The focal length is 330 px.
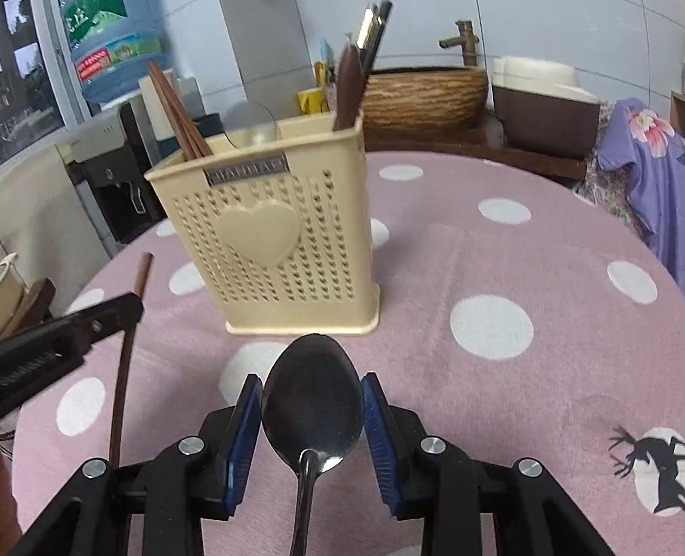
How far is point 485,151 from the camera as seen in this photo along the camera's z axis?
22.65 inches

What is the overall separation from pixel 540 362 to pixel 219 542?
243mm

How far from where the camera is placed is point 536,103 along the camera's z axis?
1.509 ft

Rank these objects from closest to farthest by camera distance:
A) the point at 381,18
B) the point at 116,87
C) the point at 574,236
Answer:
the point at 381,18 → the point at 574,236 → the point at 116,87

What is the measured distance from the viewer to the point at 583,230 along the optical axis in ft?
1.066

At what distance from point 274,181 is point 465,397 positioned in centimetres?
17.9

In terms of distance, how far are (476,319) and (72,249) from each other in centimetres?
107.1

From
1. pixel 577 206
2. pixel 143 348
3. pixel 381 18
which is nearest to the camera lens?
pixel 381 18

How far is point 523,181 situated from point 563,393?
1.197 feet

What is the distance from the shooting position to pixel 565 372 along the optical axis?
0.638 ft

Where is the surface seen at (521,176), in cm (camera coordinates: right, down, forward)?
(28.6, -16.4, 45.8)

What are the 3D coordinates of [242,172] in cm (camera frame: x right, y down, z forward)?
(-5.6, -6.1, 17.8)

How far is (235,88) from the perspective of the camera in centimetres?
74.6

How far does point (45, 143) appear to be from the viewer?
63.5cm

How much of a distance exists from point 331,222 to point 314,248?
2.5 centimetres

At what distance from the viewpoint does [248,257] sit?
22.0cm

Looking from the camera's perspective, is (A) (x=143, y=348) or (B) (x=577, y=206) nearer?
(A) (x=143, y=348)

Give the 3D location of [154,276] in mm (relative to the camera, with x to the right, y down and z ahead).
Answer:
(-241, -5, 381)

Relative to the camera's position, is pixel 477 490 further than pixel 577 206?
No

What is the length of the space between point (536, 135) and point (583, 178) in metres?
0.132

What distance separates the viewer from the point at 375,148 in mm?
661

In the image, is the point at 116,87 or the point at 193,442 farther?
the point at 116,87

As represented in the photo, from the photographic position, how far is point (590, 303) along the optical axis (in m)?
0.238
